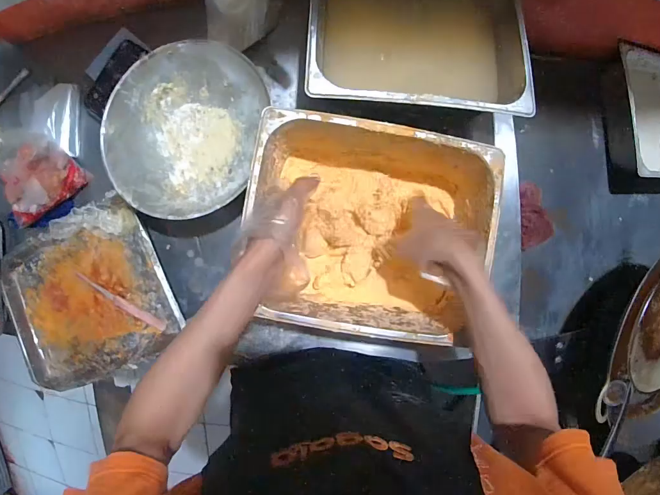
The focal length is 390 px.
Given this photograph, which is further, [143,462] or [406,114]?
[406,114]

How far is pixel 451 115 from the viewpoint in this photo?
0.613 m

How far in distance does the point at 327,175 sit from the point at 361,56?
201 mm

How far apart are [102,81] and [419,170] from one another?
58.0 centimetres

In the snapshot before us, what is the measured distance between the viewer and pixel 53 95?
0.568m

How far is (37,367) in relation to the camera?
58.7 cm

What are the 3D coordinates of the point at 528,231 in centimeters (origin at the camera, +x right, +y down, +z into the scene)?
(45.3, -2.6, 81.5)

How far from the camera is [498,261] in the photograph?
613mm

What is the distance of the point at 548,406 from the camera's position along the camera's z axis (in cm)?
35.2

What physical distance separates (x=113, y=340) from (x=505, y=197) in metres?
0.728

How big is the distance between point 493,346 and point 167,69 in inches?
23.86

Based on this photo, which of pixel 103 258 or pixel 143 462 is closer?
pixel 143 462

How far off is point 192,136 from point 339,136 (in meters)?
0.243

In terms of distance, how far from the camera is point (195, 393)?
0.374 m

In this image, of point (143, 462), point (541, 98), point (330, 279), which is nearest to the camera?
point (143, 462)

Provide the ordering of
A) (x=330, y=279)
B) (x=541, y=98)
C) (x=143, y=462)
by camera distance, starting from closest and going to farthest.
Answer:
(x=143, y=462)
(x=330, y=279)
(x=541, y=98)

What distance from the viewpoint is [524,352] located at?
1.270ft

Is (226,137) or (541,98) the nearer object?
(226,137)

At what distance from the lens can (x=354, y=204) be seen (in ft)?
1.865

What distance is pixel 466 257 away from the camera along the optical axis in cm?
43.3

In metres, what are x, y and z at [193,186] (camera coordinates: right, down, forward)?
(-0.218, -0.095, 0.593)

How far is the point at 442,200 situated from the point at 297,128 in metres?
0.258

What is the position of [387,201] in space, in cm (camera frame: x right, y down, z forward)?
(8.8, -6.9, 59.1)
